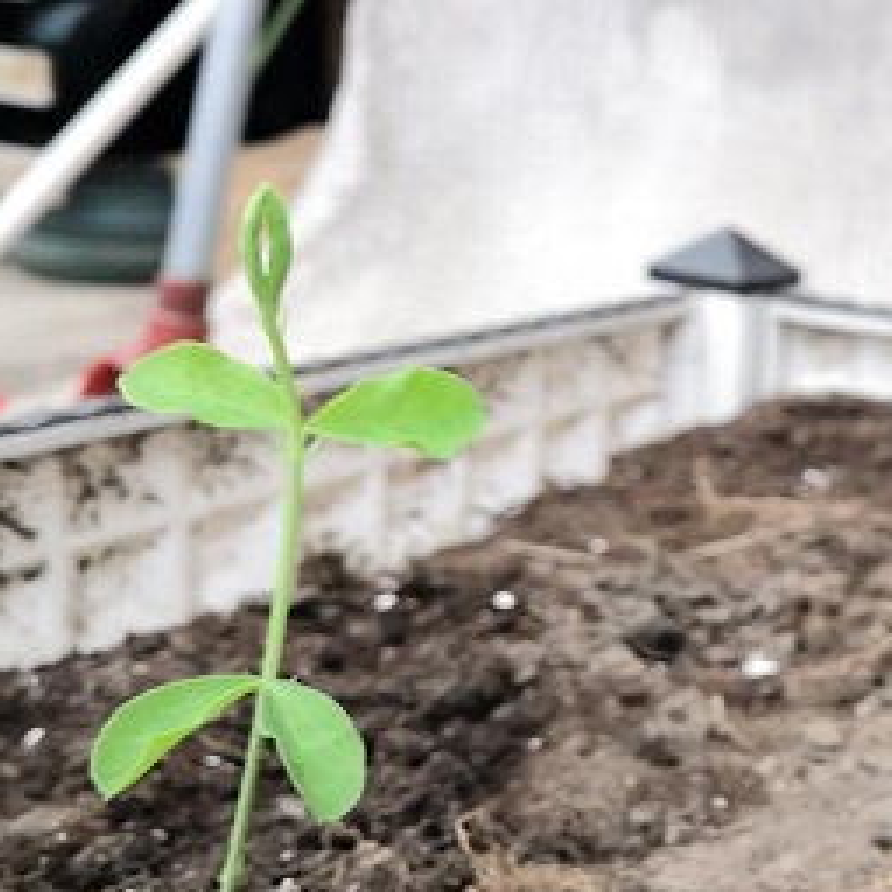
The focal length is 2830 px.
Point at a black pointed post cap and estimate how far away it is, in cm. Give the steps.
Position in the image: (725, 267)
Edge pixels: (648, 267), (795, 271)
Span in the image = √((795 − 648)² + (271 − 267)²) = 147 px
Physical span ≈ 3.8 cm
Distance = focal length × physical span / span in the image = 2830 × 3.8 / 147 = 73.2 cm
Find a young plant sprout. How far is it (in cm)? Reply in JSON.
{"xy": [285, 418], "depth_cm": 41.3}
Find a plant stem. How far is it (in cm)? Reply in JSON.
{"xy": [274, 624], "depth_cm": 42.3}
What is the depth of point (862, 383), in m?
0.740
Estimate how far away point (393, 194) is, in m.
0.945
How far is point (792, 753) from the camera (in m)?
0.528
